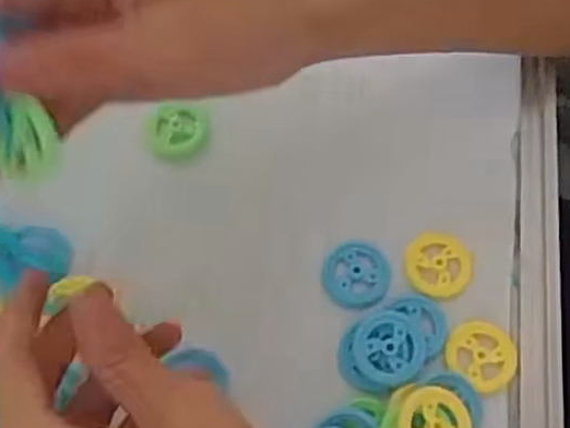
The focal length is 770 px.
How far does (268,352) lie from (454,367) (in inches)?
3.27

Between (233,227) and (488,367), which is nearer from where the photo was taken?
(488,367)

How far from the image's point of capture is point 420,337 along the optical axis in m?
0.325

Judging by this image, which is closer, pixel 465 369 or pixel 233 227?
pixel 465 369

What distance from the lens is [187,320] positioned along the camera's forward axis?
0.352m

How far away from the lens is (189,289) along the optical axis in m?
0.357

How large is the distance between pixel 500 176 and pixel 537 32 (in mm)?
80

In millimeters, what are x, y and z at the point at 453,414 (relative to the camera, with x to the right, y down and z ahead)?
(66, 78, 302)

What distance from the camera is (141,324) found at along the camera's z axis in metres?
0.348

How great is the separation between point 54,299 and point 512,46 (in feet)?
0.770

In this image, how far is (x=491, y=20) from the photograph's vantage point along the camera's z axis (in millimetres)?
342

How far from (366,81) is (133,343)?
0.611 ft

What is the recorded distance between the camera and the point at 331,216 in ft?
1.244

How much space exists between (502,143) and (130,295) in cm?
20.0

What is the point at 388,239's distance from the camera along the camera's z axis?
0.387m

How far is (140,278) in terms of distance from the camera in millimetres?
353

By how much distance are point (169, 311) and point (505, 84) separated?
0.200 m

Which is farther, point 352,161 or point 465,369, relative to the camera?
point 352,161

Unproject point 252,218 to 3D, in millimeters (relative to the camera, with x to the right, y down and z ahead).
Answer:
(-15, 2, 373)

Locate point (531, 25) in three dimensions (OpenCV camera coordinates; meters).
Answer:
(0.116, -0.088, 0.349)

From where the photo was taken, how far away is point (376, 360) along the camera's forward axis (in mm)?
318
